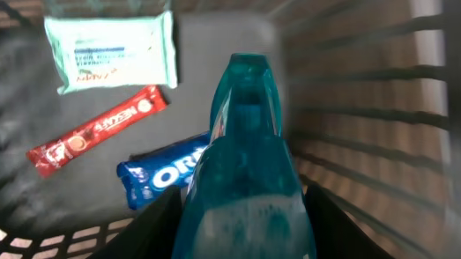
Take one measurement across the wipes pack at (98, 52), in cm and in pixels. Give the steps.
Real size: about 12.4 cm
Opposite edges: (54, 55), (173, 49)
Apparent size = sqrt((173 - 54)^2 + (55 - 49)^2) = 119 px
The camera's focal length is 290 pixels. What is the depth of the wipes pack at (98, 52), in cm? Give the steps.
Depth = focal length * real size / apparent size = 290 * 12.4 / 119 = 30.2 cm
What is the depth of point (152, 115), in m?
0.351
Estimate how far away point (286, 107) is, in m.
0.394
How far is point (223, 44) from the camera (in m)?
0.371
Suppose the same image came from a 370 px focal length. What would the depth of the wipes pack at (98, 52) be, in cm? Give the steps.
Depth = focal length * real size / apparent size = 370 * 12.4 / 119 = 38.6 cm
